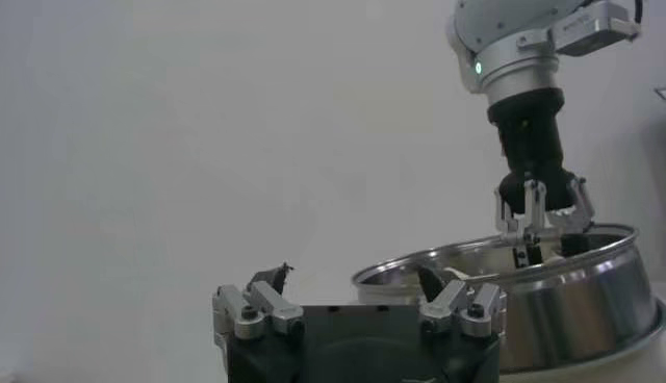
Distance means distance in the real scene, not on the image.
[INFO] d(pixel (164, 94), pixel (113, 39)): 5.8 in.
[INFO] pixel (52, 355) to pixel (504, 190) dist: 31.8 in.
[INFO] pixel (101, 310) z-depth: 25.4 in.
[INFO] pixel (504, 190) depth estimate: 11.7 in.
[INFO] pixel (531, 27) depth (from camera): 10.9 in.
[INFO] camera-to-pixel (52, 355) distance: 24.8 in.
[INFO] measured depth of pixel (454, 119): 29.7 in.
